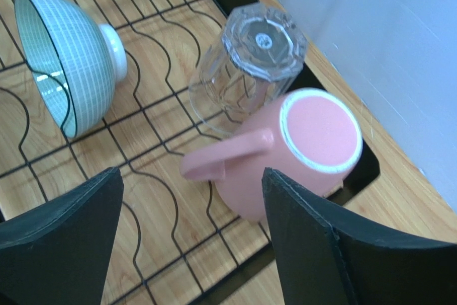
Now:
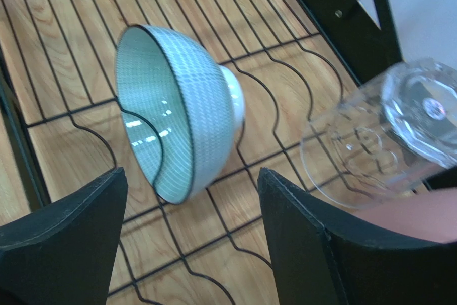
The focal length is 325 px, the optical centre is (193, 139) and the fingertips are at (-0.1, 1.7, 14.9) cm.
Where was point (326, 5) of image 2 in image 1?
out of view
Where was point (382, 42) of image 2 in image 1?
out of view
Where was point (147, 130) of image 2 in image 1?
[52, 83]
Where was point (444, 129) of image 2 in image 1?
[272, 54]
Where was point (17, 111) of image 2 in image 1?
out of view
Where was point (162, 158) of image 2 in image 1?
[69, 105]
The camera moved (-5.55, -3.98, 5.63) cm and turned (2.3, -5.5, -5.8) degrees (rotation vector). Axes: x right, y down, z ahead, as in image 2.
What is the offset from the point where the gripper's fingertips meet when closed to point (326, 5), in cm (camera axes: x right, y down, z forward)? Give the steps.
Match in image 1: out of view, so can't triangulate
Depth by eye ~ 30.3 cm
Right of the camera = (x - centre x) * depth / focal length = (326 - 193) * 30.3 / 325 = 12.4 cm
Down from the camera = (y - centre y) * depth / focal length = (5 - 139) * 30.3 / 325 = -12.5 cm
Offset = (right, down, depth) - fingertips = (12.4, -12.5, 30.3) - (-0.1, 1.7, 14.9) = (12.5, -14.2, 15.4) cm
Between the fingers? no
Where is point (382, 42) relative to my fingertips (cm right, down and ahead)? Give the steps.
Match in image 1: out of view, so can't triangulate
Depth by eye ~ 25.6 cm
Right of the camera ~ 15.0 cm
Down from the camera ~ -7.8 cm
Offset = (right, down, depth) - fingertips = (15.0, -7.8, 25.6) - (-0.1, 1.7, 14.9) = (15.1, -9.5, 10.7) cm
Between the fingers? no
